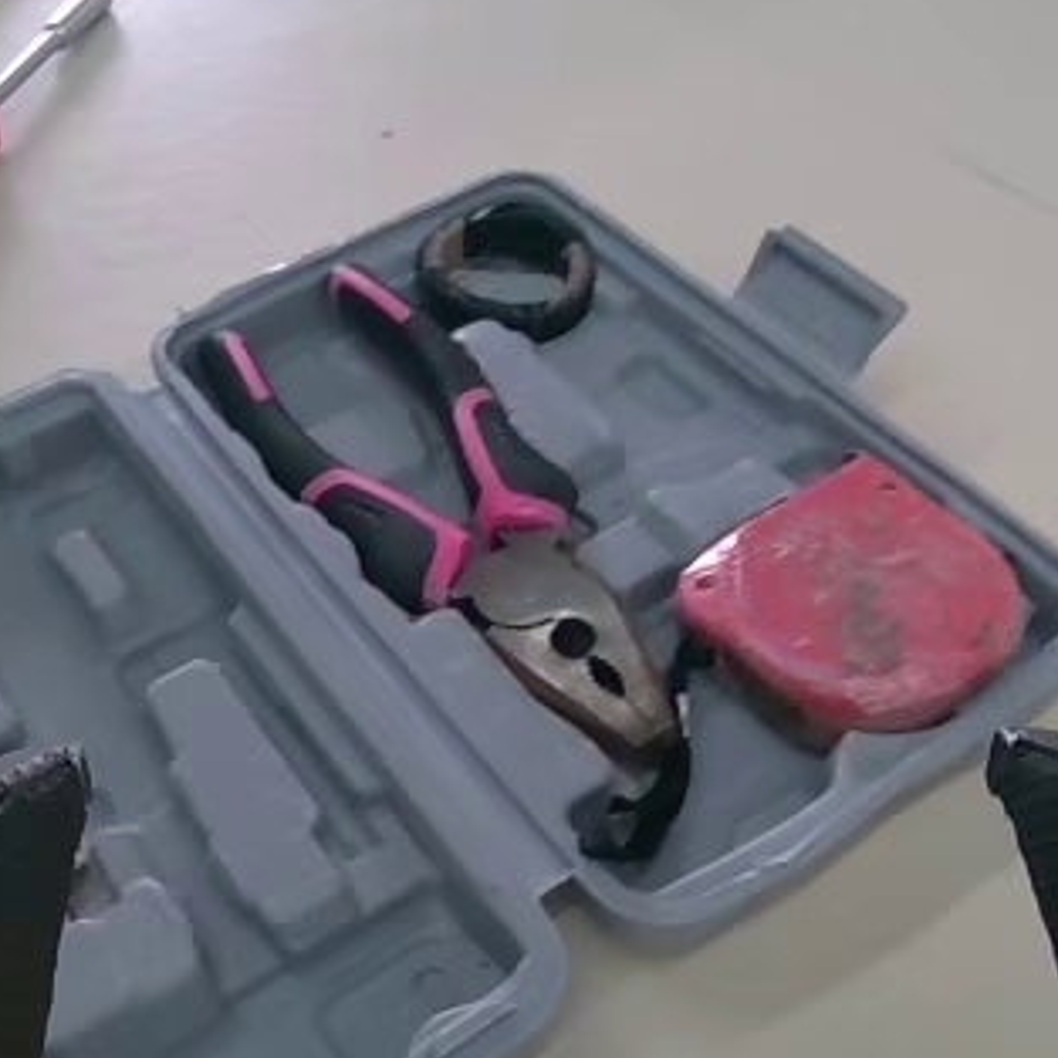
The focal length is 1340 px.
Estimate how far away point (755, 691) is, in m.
0.26
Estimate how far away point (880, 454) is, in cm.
28.6
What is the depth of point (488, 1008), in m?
0.21
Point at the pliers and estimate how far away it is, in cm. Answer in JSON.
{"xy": [501, 569], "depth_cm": 27.5}
